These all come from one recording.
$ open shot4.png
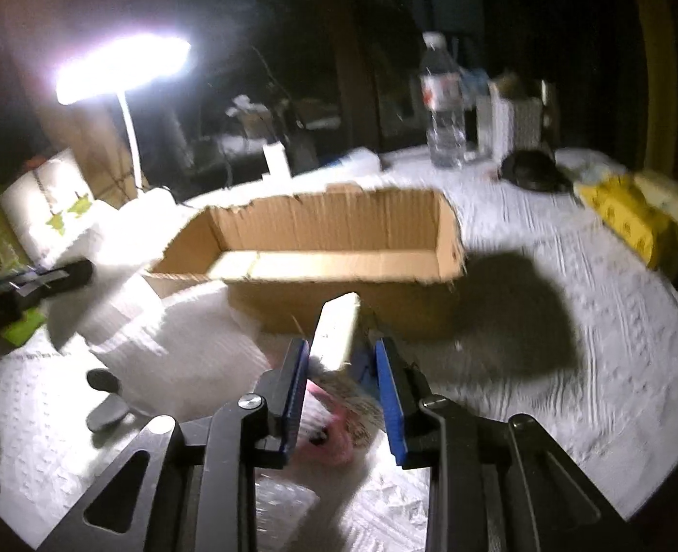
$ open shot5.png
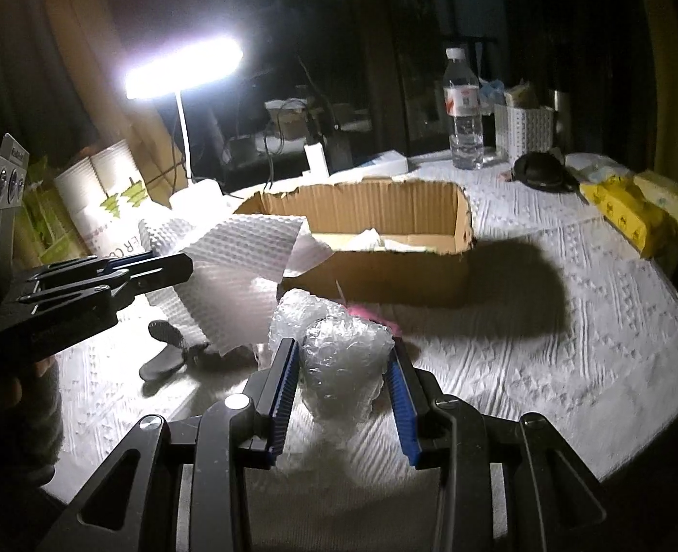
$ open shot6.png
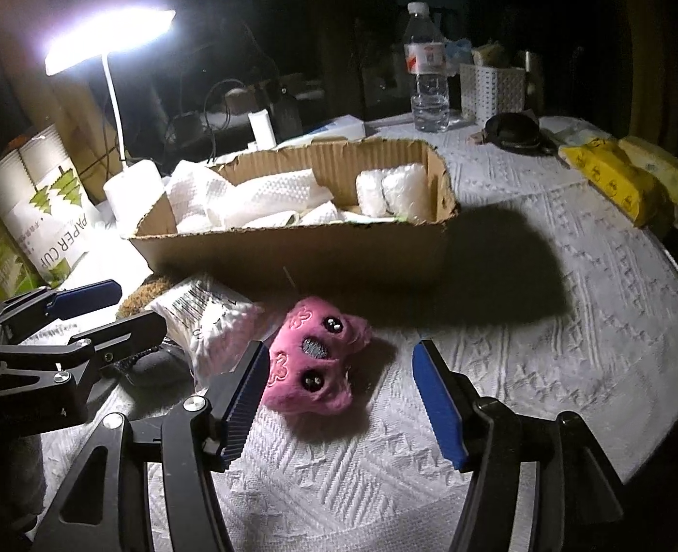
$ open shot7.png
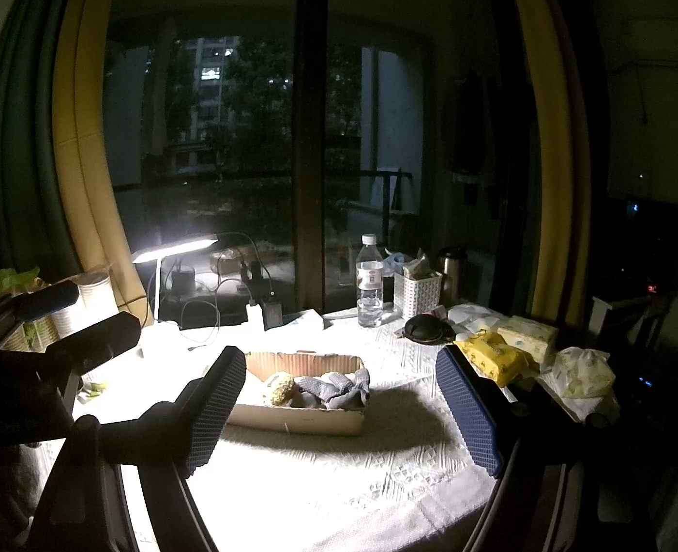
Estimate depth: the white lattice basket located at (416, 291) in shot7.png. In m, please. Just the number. 0.715
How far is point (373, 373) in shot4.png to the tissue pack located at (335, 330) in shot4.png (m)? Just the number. 0.027
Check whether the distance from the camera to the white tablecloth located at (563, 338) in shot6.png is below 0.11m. no
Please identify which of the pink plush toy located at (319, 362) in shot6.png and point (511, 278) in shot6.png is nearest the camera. pink plush toy located at (319, 362) in shot6.png
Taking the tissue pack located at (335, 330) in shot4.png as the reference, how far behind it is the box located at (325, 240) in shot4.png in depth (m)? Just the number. 0.181
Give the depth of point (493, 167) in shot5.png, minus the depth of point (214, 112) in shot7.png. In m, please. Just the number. -0.150
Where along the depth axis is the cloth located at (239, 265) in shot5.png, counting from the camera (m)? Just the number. 0.166
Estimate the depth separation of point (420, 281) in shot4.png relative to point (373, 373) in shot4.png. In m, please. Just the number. 0.033
